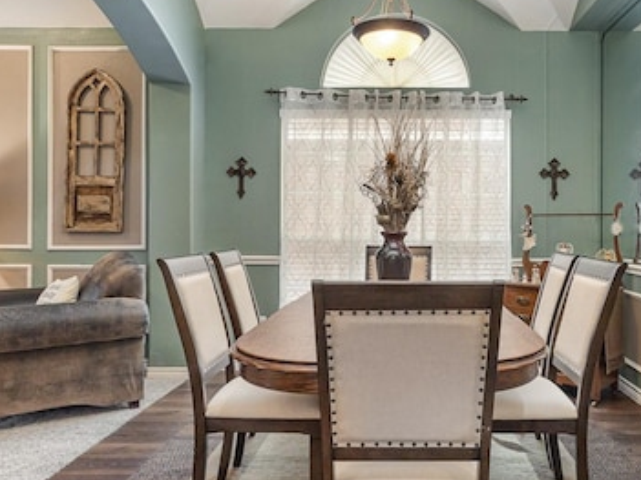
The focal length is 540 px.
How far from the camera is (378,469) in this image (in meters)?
1.37

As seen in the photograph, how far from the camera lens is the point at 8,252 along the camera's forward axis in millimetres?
4757

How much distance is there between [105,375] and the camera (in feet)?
11.2

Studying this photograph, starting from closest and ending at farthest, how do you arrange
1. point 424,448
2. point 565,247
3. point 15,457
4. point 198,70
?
1. point 424,448
2. point 15,457
3. point 565,247
4. point 198,70

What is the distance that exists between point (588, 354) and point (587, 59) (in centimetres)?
323

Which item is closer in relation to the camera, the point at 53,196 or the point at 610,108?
the point at 610,108

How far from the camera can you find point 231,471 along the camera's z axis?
8.27 ft

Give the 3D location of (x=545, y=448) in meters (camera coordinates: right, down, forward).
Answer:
(1.11, 1.03, 2.52)

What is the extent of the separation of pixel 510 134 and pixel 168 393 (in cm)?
317

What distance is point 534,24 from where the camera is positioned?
4.14 metres

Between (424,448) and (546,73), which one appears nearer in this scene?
(424,448)

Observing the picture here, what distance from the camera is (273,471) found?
2491 millimetres

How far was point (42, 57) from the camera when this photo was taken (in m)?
4.71

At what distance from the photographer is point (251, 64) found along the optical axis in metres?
4.54

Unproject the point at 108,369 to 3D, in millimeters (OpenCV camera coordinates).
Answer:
(-1227, 771, 3437)

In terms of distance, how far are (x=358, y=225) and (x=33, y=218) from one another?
262 cm

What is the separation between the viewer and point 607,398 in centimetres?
328

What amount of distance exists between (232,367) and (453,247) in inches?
87.4

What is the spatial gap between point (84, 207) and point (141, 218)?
1.52ft

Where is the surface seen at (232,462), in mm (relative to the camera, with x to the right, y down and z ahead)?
(-391, 1038, 2602)

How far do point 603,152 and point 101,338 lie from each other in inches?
150

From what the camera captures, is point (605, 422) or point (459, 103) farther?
point (459, 103)

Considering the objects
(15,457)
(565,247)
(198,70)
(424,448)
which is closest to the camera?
(424,448)
